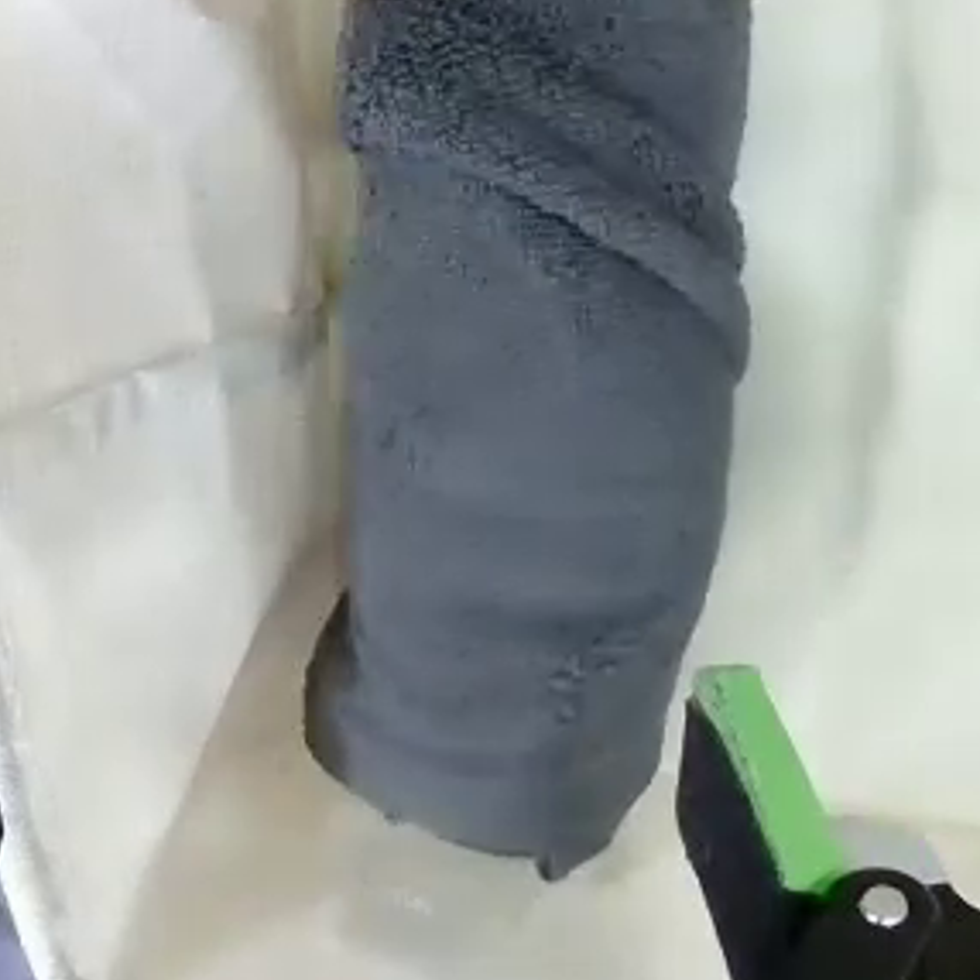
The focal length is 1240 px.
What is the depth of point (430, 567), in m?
0.227
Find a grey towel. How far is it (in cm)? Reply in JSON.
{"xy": [546, 382], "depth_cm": 20.4}
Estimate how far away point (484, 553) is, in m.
0.221
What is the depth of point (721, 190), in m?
0.202
